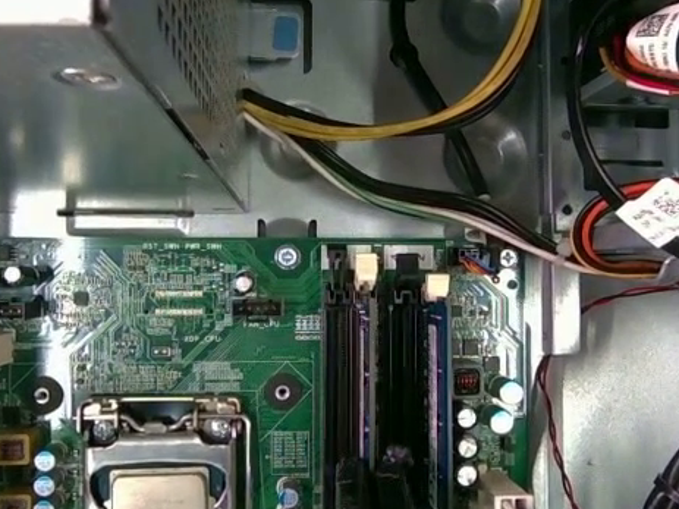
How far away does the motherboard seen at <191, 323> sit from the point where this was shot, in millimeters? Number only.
185
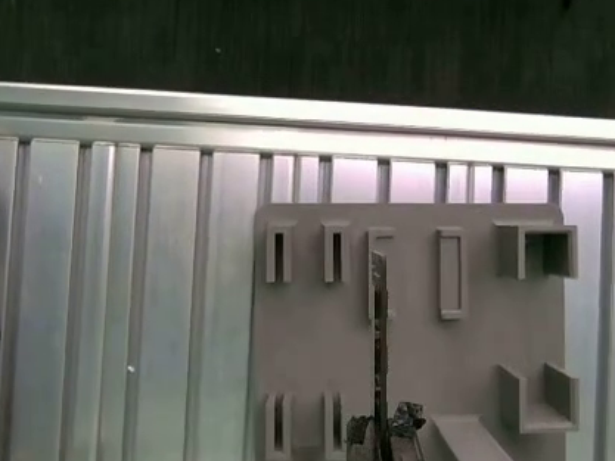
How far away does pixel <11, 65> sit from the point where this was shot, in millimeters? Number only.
1200
